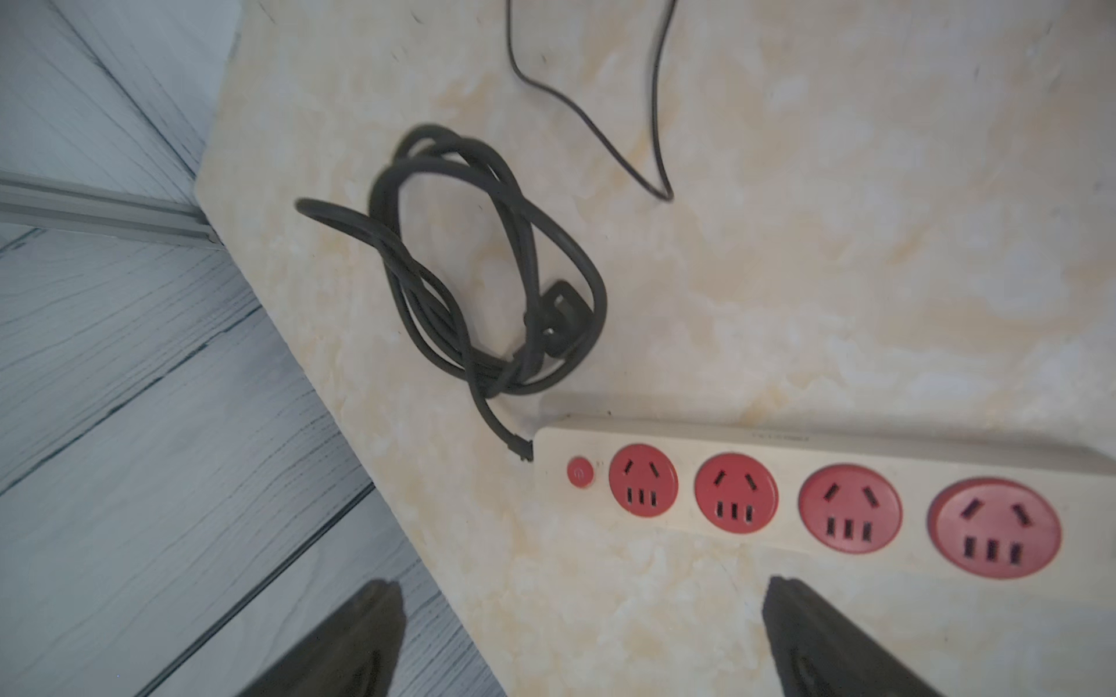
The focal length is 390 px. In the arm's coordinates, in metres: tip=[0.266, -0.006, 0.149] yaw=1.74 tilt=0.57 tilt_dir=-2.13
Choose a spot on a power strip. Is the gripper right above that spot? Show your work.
Power strip: pixel (924, 470)
Going straight down, the gripper lands at: (666, 454)
Gap right in the image ≈ 0.099 m
Gap up in the image ≈ 0.005 m, after correcting for the viewing angle (in raw pixels, the point is below the landing spot)
Image right, in the arm's axes = (cos(yaw), sin(yaw)) = (cos(1.74), sin(1.74)) = (-0.168, 0.986)
Image up, in the arm's axes = (-sin(yaw), cos(yaw)) = (-0.986, -0.168)
Move = gap right · image right + gap up · image up = 0.099 · (-0.168, 0.986) + 0.005 · (-0.986, -0.168) = (-0.022, 0.097) m
Target = tip + move = (0.266, -0.006) + (-0.022, 0.097) = (0.244, 0.091) m
Distance to move = √((-0.022)² + 0.097²) = 0.099 m
Lined up (within 0.02 m)? 0.099 ≥ 0.02, so no
